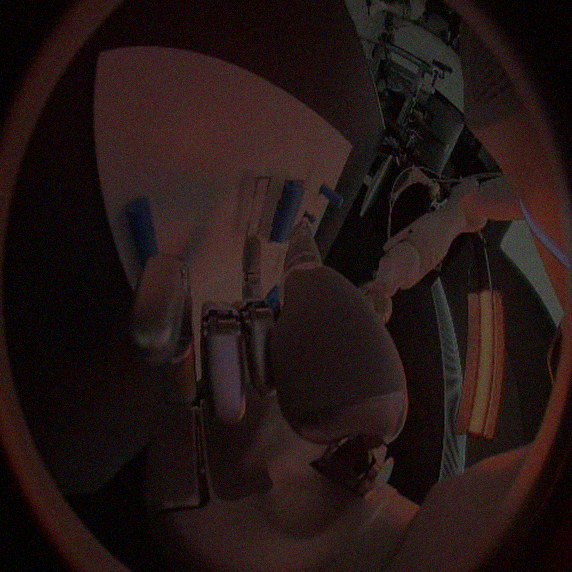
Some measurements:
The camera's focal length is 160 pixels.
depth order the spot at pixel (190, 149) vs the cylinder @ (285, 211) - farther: the cylinder @ (285, 211)
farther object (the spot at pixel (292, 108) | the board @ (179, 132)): the spot at pixel (292, 108)
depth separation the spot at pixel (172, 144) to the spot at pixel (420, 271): 21.8 cm
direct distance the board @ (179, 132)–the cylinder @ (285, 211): 12.2 cm
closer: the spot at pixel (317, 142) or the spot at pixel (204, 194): the spot at pixel (204, 194)
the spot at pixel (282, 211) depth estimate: 17.1 cm
